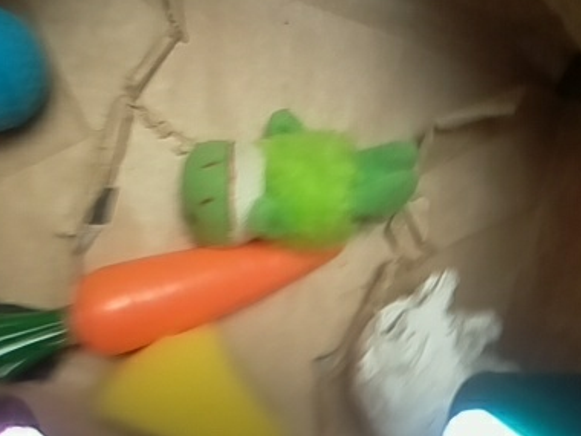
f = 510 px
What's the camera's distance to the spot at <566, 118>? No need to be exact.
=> 19 centimeters
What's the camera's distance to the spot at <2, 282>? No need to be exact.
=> 17 centimeters
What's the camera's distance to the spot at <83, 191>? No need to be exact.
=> 18 centimeters
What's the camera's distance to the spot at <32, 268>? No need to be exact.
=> 17 centimeters
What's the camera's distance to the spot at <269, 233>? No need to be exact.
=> 16 centimeters
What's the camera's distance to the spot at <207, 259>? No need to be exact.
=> 17 centimeters
